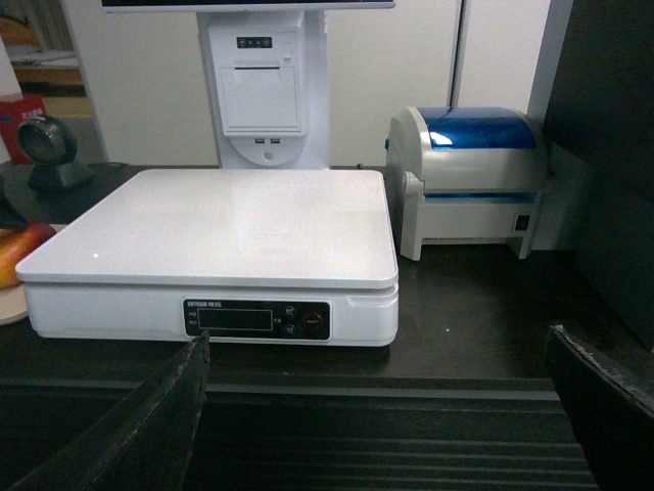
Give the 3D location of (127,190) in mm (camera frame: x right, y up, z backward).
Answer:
(-274, 87, -540)

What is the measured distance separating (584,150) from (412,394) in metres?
0.293

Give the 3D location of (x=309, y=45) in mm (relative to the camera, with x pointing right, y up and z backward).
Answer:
(-38, 294, -573)

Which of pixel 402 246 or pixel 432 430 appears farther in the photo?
pixel 402 246

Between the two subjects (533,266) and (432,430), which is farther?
(533,266)

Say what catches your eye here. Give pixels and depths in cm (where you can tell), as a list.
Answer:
- dark scanner (45, 154): 75.0 cm
- scale (225, 220)

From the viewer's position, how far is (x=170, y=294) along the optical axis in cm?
36.8

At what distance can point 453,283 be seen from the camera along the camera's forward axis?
0.505 m

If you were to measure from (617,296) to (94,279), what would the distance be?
530 millimetres

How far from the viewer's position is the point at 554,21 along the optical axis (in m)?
0.468

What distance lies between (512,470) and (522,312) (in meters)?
0.163

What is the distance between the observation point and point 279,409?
39.9 cm

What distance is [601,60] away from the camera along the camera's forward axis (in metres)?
0.378

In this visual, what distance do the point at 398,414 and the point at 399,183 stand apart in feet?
0.953

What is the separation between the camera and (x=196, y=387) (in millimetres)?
90

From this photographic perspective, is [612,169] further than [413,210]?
No

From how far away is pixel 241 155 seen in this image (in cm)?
66.1

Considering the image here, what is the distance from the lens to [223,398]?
0.394m
